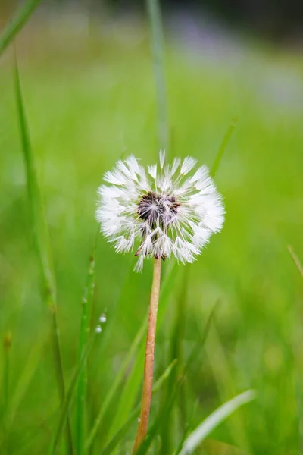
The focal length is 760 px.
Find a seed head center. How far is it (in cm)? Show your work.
Pixel: (157, 209)
Opposite edges: (138, 209), (177, 209)
Size in pixels = 177 - 138 = 39 px
Physical size ≈ 1.2 cm
Distance = focal length * physical size / size in pixels = 760 * 1.2 / 39 = 23.4 cm
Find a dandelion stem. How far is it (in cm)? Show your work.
Pixel: (149, 357)
Opposite edges: (134, 453), (160, 258)
Size in pixels = sqrt((160 - 134)^2 + (453 - 258)^2) = 197 px
Physical size ≈ 5.6 cm
Distance = focal length * physical size / size in pixels = 760 * 5.6 / 197 = 21.6 cm
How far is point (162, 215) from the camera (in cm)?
24.0
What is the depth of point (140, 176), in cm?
25.5
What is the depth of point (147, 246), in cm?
23.2
